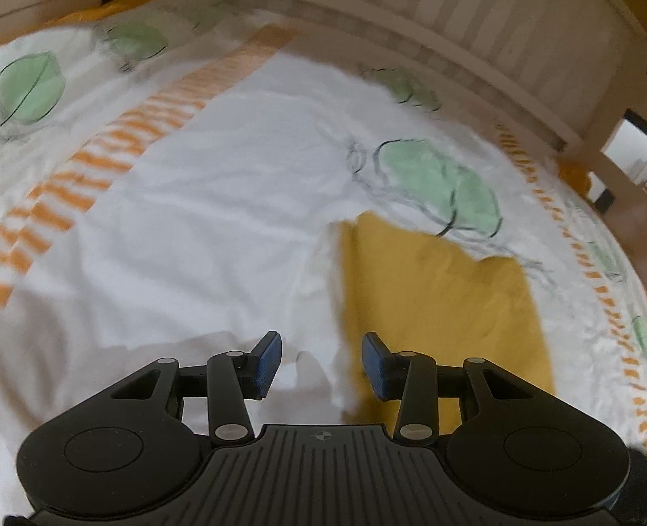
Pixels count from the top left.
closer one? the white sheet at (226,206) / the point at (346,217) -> white sheet at (226,206)
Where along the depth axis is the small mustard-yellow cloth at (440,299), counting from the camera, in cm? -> 27.4
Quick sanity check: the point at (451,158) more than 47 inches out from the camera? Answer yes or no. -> No.
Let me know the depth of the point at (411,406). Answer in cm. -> 7.0
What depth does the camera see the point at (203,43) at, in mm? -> 543
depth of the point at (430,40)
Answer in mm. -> 865
